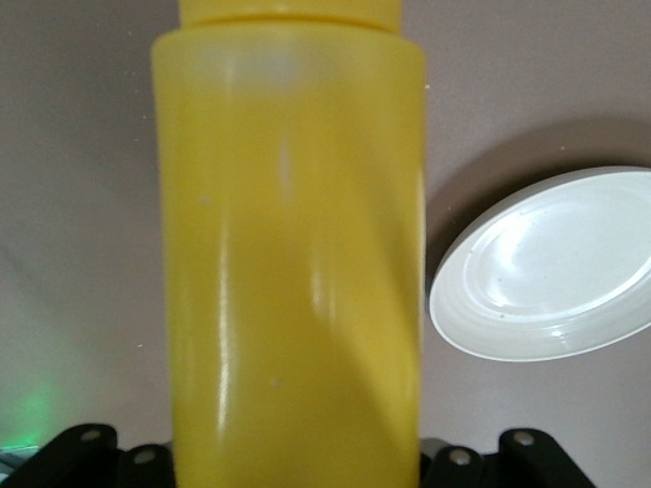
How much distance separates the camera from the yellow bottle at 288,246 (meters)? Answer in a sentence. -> Measured from the camera, the yellow bottle at 288,246 is 0.07 metres away.
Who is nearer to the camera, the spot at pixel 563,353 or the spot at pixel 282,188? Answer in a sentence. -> From the camera's viewpoint, the closer of the spot at pixel 563,353 and the spot at pixel 282,188 is the spot at pixel 282,188.
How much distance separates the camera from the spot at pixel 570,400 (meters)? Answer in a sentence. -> Measured from the camera, the spot at pixel 570,400 is 0.51 metres away.
